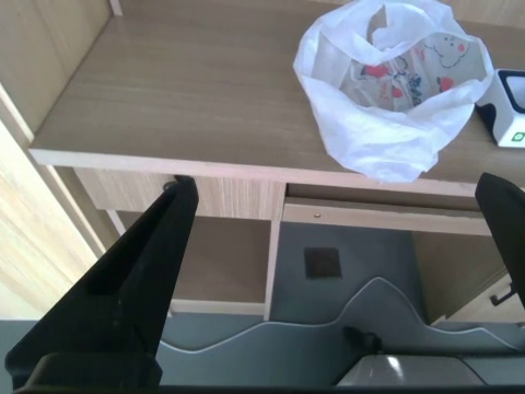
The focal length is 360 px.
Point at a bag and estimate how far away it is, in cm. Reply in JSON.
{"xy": [395, 71], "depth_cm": 61.4}
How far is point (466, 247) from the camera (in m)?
0.926
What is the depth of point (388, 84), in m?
0.602
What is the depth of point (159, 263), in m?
0.095
